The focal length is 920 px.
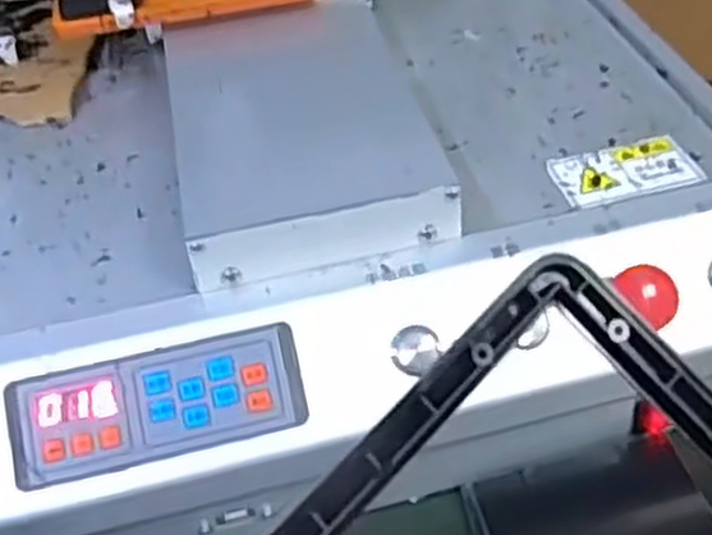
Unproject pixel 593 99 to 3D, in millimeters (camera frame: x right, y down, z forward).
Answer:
(130, -92, 492)

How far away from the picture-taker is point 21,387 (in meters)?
0.386

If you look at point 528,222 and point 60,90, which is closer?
point 528,222

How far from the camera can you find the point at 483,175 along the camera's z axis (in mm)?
451

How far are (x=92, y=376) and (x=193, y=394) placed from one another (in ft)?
0.137

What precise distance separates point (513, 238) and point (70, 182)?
0.748 feet

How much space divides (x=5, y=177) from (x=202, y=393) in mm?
180

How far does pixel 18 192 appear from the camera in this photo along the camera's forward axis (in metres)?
0.474

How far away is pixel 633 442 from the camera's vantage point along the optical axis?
1.511 ft

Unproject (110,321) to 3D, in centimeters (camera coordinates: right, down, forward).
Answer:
(-10.4, 2.2, 40.3)

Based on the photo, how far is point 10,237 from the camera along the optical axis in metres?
0.447

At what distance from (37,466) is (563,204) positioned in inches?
9.99

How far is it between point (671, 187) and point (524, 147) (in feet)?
0.252

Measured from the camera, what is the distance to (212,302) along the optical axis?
40.4cm

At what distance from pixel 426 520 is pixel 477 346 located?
0.284m

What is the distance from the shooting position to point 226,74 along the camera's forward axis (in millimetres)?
491

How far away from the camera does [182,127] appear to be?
45.5 centimetres

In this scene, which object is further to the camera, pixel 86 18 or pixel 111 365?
pixel 86 18

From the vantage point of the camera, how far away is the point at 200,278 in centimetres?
40.3

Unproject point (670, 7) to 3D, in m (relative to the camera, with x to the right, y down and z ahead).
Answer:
(0.573, -0.473, 1.609)
